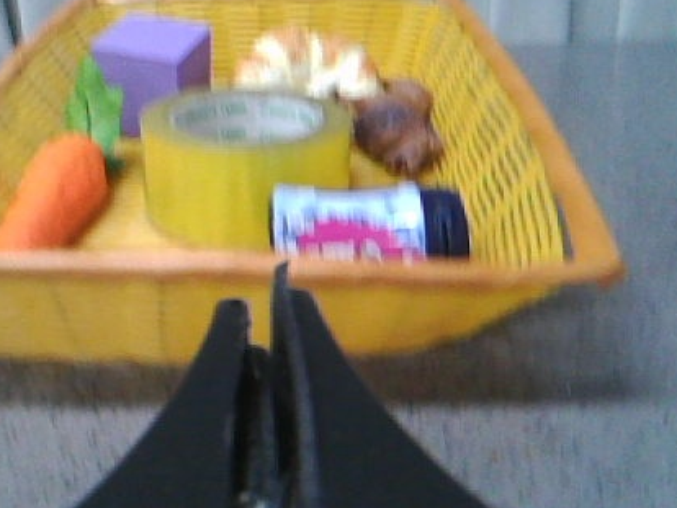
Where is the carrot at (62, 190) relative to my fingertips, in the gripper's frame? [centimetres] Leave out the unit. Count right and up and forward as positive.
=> [-9.8, -9.3, 26.5]
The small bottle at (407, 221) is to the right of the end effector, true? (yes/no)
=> yes
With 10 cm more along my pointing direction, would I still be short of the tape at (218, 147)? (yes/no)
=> yes
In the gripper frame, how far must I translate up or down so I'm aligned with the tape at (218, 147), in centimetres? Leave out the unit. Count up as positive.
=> -6.5
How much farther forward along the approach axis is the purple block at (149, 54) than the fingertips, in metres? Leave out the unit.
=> 0.379
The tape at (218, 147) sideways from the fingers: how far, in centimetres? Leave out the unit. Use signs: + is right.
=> -2.0
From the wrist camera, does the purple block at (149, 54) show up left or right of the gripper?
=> left
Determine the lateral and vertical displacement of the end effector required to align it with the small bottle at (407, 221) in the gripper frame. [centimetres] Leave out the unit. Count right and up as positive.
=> [5.7, -7.1]
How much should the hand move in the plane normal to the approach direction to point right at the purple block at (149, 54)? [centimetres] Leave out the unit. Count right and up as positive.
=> [-6.8, -5.4]
